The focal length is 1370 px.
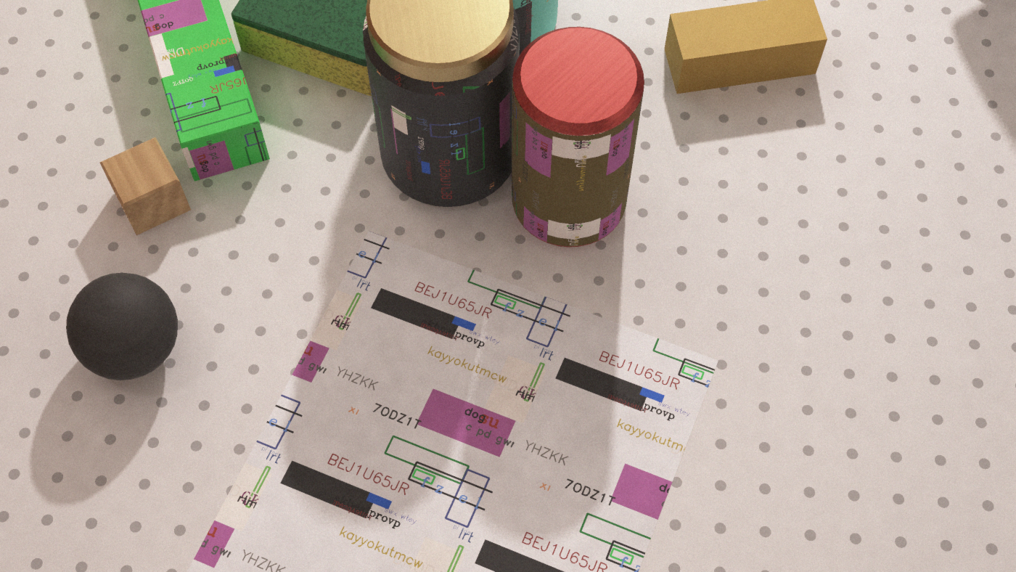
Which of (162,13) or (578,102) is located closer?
(578,102)

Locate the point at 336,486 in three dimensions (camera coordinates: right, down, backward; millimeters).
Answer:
(-89, 104, -711)

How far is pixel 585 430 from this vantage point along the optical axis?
72.5 centimetres

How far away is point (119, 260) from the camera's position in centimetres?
77.2

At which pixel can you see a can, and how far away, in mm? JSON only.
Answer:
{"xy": [574, 134], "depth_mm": 670}

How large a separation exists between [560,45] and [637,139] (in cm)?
13.4

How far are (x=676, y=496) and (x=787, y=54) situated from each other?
276 millimetres

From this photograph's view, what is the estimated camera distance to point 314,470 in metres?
0.71

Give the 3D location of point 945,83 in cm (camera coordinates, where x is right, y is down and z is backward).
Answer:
(26.5, -12.2, -82.8)

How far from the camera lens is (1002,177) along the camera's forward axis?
2.616ft

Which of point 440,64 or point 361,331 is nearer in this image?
point 440,64

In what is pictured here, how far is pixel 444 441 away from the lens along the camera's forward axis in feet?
2.37

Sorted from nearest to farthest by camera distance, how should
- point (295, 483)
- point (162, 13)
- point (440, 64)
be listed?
point (440, 64)
point (295, 483)
point (162, 13)

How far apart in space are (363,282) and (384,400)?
7.2 cm

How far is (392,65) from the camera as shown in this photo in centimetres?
68.1

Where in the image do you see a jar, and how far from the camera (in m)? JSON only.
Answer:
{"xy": [443, 94], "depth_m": 0.684}

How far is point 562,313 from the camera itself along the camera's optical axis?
0.76 metres

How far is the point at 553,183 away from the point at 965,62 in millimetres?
294

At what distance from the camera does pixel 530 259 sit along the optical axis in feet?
2.53
